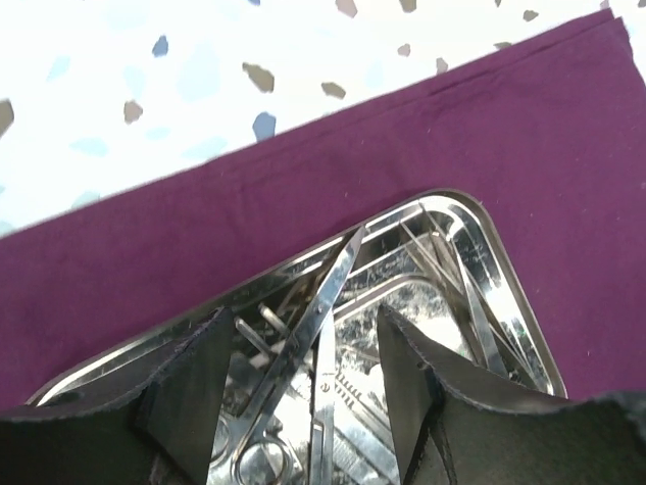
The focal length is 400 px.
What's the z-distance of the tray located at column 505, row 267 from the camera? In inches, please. Estimated at 8.8 in.
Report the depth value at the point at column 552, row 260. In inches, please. The depth is 9.4 in.
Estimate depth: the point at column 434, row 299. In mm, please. Roughly 212 mm from the viewpoint.
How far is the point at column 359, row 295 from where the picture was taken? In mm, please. The point at column 359, row 295 sits about 202 mm away.
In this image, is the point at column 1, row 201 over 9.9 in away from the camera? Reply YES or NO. NO
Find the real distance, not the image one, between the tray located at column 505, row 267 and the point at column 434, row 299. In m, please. ~0.049 m
